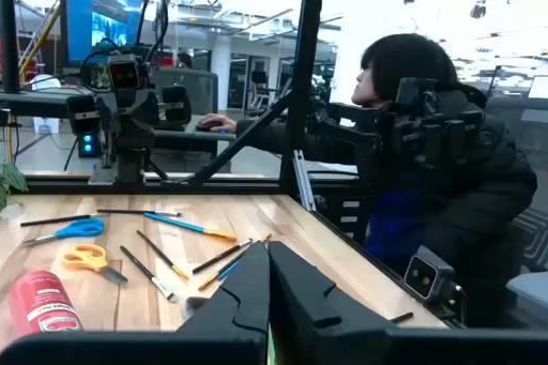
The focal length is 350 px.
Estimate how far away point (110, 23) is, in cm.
115.6
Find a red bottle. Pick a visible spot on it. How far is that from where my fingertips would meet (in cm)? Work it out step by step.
Where the fingertips would meet: at (264, 256), depth ≈ 11.0 cm
Red bottle: at (42, 309), depth ≈ 29.0 cm
Ahead = object depth - fingertip depth = 29.0 - 11.0 = 18.0 cm
Right of the fingertips ≈ -17.0 cm
Down from the fingertips ≈ 7.7 cm
Total distance = √(ahead² + right² + down²) = √(18.0² + (-17.0)² + 7.7²) = 25.9 cm
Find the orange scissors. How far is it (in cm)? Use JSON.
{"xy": [85, 257], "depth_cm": 46.2}
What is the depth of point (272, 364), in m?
0.31
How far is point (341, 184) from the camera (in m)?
0.87
